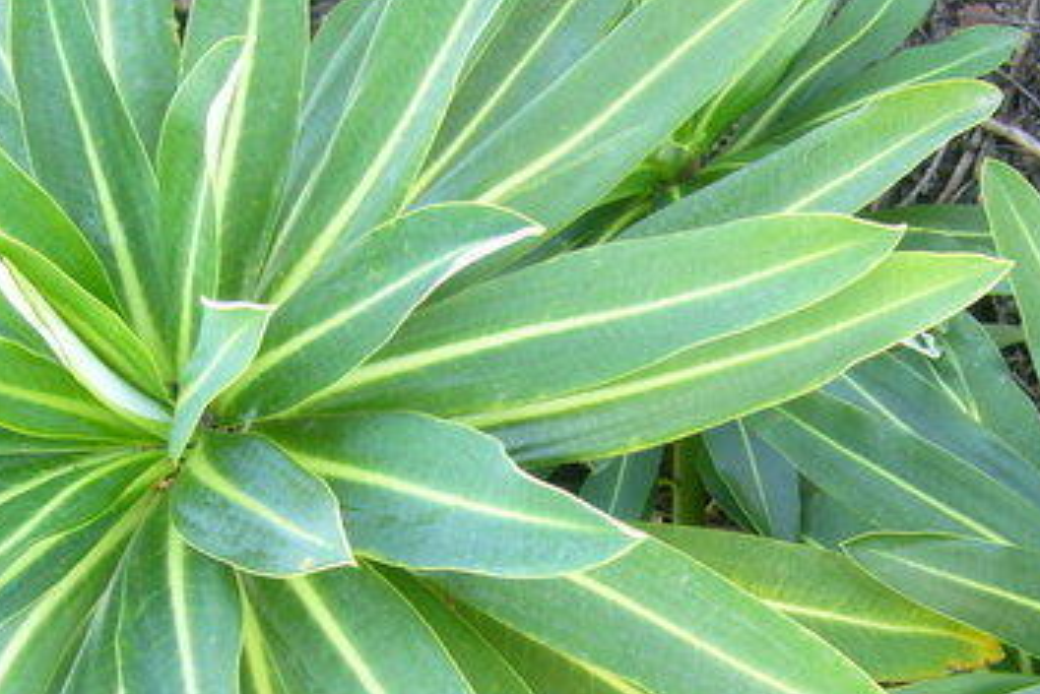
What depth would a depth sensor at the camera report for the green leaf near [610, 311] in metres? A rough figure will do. Roughly 0.44 metres.
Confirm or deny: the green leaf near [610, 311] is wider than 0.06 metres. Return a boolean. False
